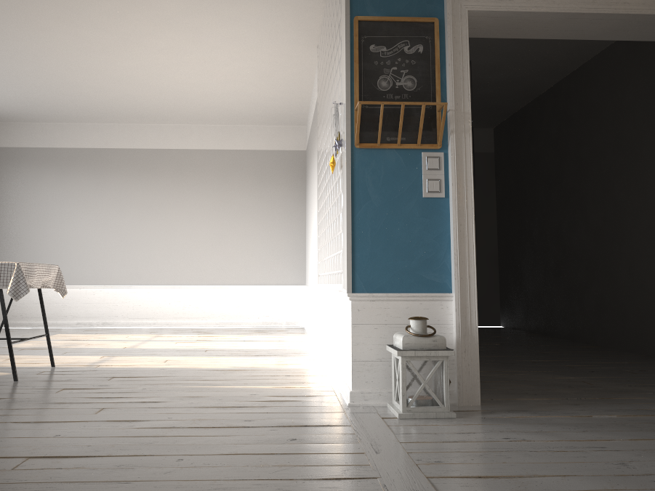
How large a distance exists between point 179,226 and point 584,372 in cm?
627

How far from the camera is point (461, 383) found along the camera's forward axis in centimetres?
352

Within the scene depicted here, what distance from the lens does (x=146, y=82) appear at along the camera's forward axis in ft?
24.5

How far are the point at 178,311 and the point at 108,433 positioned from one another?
21.7 feet

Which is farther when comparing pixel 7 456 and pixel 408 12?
pixel 408 12

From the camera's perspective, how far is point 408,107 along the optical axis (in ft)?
11.9

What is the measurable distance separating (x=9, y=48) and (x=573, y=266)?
253 inches

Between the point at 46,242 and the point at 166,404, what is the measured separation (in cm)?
668

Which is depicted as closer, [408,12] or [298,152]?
[408,12]

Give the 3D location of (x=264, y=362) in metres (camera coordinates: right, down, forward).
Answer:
(-0.52, 0.95, 5.31)

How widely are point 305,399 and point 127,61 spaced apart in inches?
182

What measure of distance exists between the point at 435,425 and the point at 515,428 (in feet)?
1.18

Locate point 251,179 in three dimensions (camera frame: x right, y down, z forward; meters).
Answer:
(-1.13, -1.00, 9.56)

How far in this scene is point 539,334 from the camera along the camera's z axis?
8256 mm

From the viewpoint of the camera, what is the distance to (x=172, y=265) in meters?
9.41

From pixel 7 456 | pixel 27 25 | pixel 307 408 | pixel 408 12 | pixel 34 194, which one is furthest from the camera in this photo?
pixel 34 194

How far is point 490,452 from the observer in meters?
2.58

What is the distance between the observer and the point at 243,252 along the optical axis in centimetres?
949

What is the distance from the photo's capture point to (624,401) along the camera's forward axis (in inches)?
145

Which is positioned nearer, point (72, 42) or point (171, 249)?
point (72, 42)

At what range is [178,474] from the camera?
226cm

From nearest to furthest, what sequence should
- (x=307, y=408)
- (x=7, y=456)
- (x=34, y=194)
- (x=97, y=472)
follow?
(x=97, y=472)
(x=7, y=456)
(x=307, y=408)
(x=34, y=194)

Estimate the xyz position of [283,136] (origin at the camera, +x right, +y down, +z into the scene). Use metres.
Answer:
(-0.66, -1.66, 9.63)
